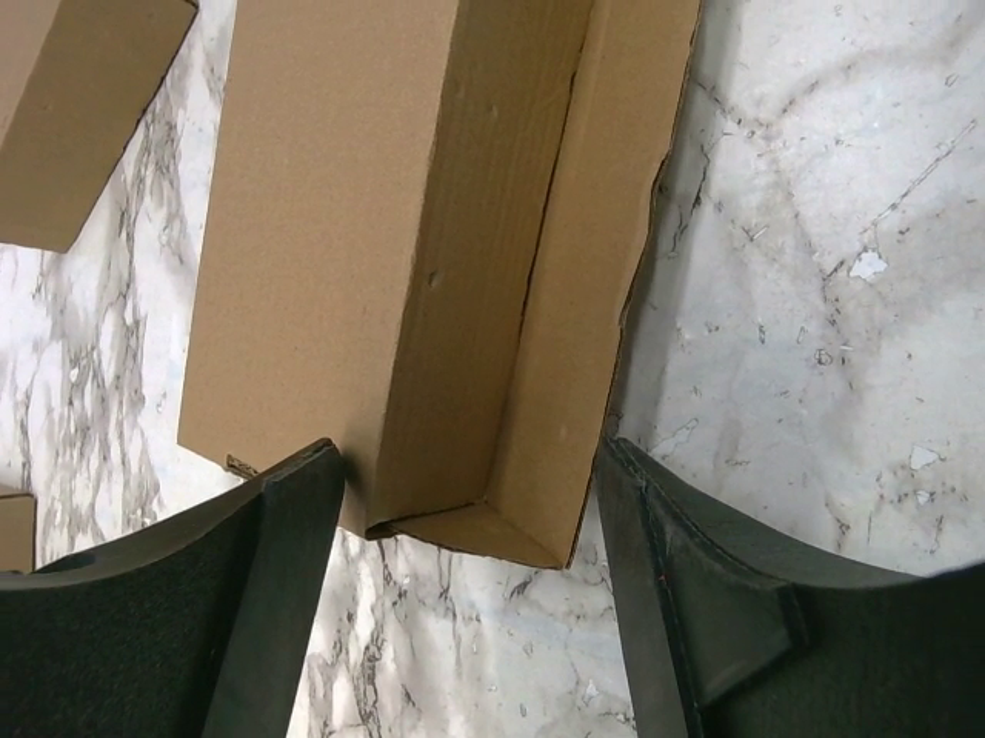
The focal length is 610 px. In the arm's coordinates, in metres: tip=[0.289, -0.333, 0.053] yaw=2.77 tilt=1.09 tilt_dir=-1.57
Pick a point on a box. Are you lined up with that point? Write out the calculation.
Box: pixel (428, 206)
Where the gripper would land if lowered straight down: (533, 448)
Offset right in the image ~ -0.001 m
Offset up in the image ~ 0.058 m
Image right, in the arm's axes = (cos(yaw), sin(yaw)) = (cos(2.77), sin(2.77)) = (-0.932, 0.363)
Image up, in the arm's axes = (-sin(yaw), cos(yaw)) = (-0.363, -0.932)
Move = offset right * image right + offset up * image up = -0.001 * (-0.932, 0.363) + 0.058 * (-0.363, -0.932) = (-0.020, -0.054) m
Goal = tip + move = (0.289, -0.333) + (-0.020, -0.054) = (0.269, -0.387) m
Distance to move = sqrt((-0.020)**2 + (-0.054)**2) = 0.058 m
Lined up (within 0.02 m)? 0.058 >= 0.02, so no
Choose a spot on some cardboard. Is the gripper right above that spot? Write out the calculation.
Cardboard: pixel (83, 62)
Where the gripper would land if lowered straight down: (533, 448)
Offset right in the image ~ -0.225 m
Offset up in the image ~ 0.183 m
Image right, in the arm's axes = (cos(yaw), sin(yaw)) = (cos(2.77), sin(2.77)) = (-0.932, 0.363)
Image up, in the arm's axes = (-sin(yaw), cos(yaw)) = (-0.363, -0.932)
Move = offset right * image right + offset up * image up = -0.225 * (-0.932, 0.363) + 0.183 * (-0.363, -0.932) = (0.143, -0.252) m
Goal = tip + move = (0.289, -0.333) + (0.143, -0.252) = (0.432, -0.585) m
Distance to move = sqrt(0.143**2 + (-0.252)**2) = 0.290 m
Lined up (within 0.02 m)? 0.290 >= 0.02, so no
